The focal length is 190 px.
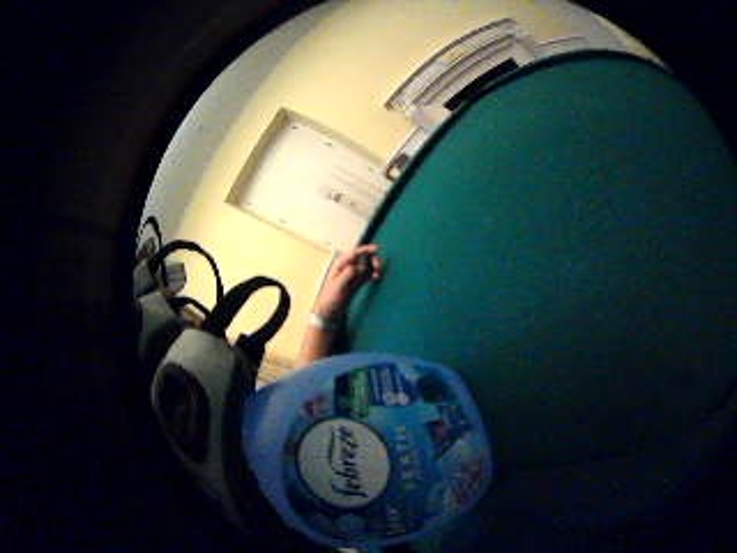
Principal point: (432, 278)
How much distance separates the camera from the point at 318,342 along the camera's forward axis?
0.301 m

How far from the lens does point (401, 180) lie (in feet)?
1.695

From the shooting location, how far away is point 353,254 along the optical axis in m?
0.360

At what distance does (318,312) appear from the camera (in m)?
0.308

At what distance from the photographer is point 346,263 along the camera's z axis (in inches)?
13.99

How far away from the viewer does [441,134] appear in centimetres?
50.0
